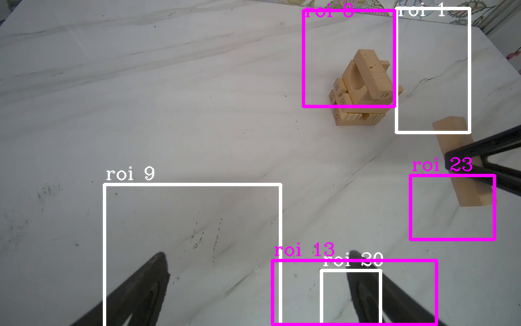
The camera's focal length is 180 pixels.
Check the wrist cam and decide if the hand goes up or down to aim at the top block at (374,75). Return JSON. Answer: {"answer": "up"}
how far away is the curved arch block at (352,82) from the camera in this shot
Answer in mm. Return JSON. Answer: {"answer_mm": 280}
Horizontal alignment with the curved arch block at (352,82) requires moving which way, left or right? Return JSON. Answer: {"answer": "right"}
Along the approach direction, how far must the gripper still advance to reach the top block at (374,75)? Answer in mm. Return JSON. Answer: {"answer_mm": 200}
